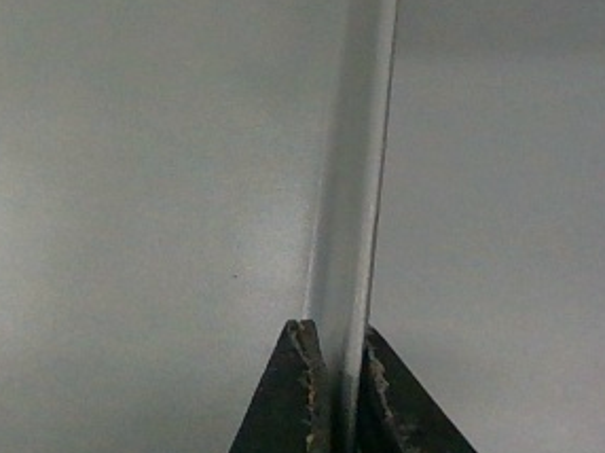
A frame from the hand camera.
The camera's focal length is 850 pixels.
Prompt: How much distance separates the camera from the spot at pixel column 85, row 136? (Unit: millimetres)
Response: about 123 millimetres

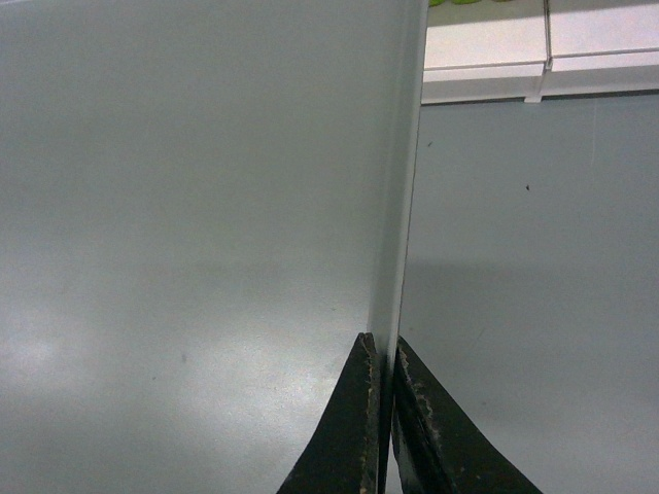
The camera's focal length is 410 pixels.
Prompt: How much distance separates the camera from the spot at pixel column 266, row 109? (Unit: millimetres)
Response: about 139 millimetres

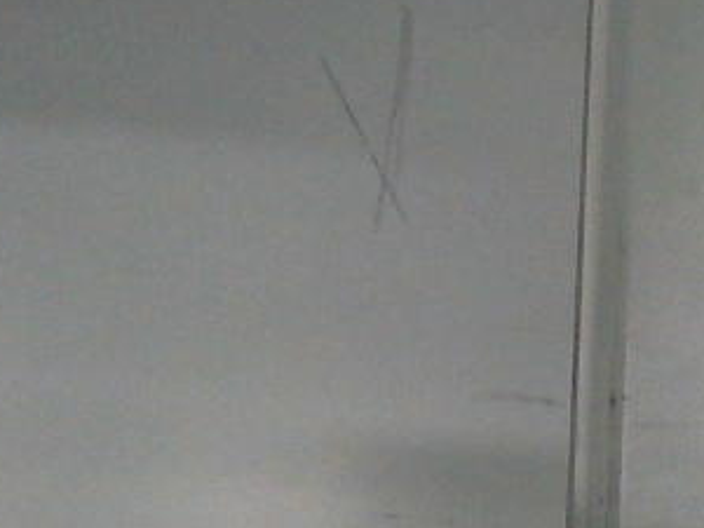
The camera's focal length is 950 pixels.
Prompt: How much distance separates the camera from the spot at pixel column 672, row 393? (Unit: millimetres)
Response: about 109 millimetres

